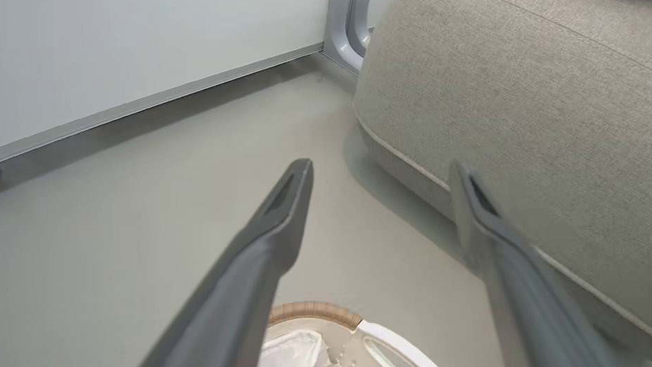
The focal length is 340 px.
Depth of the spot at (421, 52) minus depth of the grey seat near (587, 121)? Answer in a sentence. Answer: The spot at (421, 52) is farther by 3.2 inches.
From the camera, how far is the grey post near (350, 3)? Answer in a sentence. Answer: The grey post near (350, 3) sits about 25.7 inches away.
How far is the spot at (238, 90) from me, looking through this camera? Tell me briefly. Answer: Depth: 26.0 inches.
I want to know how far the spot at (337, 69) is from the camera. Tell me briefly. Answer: Around 29.8 inches.
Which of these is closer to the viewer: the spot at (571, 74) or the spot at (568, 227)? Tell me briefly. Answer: Closer: the spot at (571, 74)
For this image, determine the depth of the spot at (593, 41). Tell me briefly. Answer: 10.1 inches from the camera.
